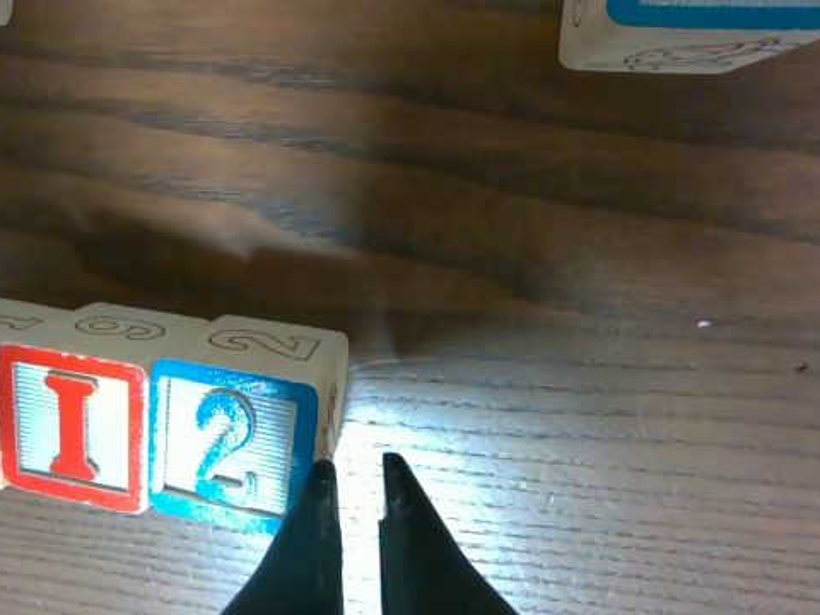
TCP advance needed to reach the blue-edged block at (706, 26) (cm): 0.6
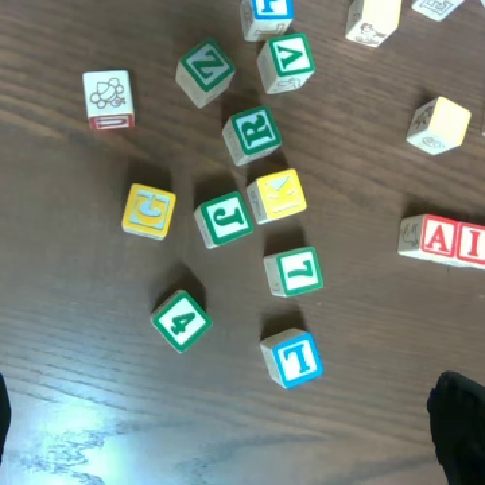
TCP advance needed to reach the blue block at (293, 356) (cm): 16.3
